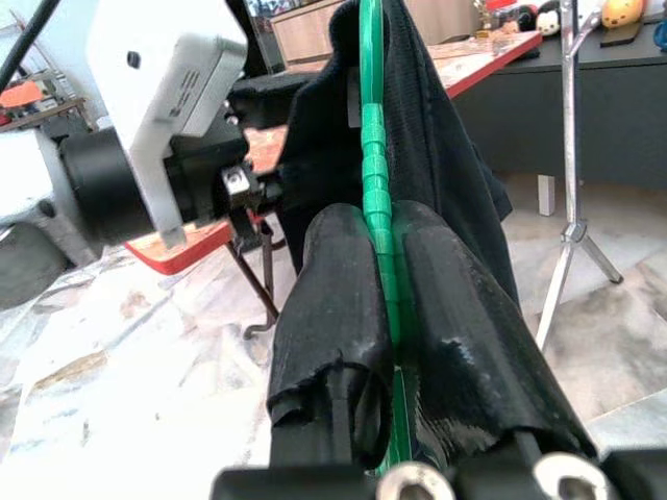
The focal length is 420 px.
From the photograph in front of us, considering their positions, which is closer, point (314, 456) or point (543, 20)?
point (314, 456)

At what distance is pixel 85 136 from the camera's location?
16.6 centimetres

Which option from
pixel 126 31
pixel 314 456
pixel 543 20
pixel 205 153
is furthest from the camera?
pixel 543 20

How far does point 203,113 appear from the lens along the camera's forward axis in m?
0.14

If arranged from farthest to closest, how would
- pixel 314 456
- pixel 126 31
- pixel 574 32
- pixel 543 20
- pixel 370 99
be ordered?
pixel 543 20, pixel 574 32, pixel 126 31, pixel 370 99, pixel 314 456

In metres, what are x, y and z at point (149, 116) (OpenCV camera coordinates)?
(-0.058, -0.041, 0.131)

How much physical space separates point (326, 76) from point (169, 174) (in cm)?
6.9

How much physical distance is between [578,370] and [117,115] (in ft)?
3.61

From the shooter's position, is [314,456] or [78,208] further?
[78,208]

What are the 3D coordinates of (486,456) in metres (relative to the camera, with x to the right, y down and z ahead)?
(0.023, 0.031, 0.063)

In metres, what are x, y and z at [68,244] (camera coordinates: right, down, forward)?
(-0.102, -0.002, 0.161)

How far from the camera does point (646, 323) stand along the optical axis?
1.01m

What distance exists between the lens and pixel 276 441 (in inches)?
2.64

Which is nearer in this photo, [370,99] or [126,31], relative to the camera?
[370,99]

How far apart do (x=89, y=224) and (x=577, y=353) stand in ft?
3.65

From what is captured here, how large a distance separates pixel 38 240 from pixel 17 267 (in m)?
0.01

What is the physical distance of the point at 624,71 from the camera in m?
0.97

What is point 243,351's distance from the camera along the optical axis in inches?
53.48

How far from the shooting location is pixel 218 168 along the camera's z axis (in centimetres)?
16.6

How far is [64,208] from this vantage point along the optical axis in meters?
0.15

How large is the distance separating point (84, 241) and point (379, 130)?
0.13 m

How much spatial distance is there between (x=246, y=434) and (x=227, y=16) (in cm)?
111.9

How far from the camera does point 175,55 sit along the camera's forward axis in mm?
116
